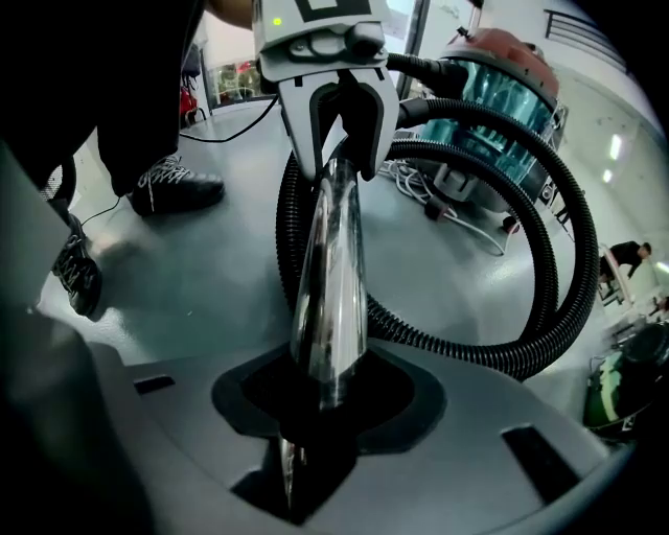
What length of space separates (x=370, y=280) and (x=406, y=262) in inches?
2.71

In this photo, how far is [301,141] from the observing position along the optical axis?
112 millimetres

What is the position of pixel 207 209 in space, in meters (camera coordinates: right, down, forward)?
(-0.238, -0.101, 0.256)

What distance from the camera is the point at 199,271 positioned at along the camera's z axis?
0.613 feet

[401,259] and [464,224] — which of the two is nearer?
[401,259]

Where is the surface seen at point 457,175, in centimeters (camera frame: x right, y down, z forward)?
(23.4, -15.9, 22.3)

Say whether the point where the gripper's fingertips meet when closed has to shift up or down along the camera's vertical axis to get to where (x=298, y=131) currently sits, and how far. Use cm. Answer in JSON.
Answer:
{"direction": "up", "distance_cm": 15.8}

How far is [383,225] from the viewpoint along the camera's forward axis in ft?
0.872

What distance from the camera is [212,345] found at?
0.140 meters

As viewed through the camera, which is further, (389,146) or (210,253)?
(210,253)

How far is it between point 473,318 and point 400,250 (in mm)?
154

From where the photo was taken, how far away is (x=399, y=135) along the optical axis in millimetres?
382

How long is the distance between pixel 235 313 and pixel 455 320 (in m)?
0.284

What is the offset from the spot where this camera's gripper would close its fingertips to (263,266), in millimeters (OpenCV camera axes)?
(-80, -46, 95)

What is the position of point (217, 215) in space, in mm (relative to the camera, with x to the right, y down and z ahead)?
(-203, -83, 248)

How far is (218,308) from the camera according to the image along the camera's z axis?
0.164 m

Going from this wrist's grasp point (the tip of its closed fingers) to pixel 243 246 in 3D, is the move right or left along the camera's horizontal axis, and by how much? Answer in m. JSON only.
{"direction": "left", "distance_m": 0.121}

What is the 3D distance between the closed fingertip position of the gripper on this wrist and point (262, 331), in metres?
0.086

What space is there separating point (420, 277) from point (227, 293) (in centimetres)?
26.4

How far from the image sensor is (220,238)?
220mm

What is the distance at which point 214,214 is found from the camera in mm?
249

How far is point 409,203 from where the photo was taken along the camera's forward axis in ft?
1.028

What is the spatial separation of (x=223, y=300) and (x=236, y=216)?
0.151 m

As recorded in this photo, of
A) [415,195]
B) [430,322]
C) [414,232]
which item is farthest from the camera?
[415,195]

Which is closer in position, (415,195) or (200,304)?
(200,304)

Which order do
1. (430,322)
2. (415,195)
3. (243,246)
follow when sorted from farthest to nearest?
1. (415,195)
2. (243,246)
3. (430,322)

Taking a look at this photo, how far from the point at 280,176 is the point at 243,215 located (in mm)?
145
